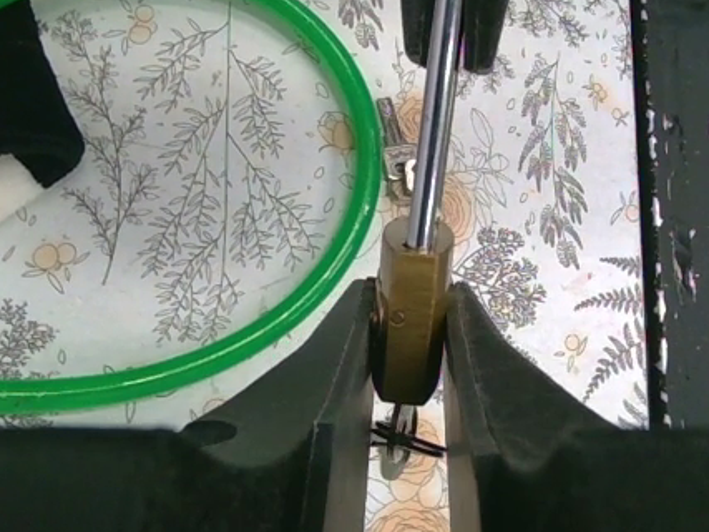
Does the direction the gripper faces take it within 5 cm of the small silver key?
nope
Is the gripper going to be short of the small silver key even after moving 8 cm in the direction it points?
yep
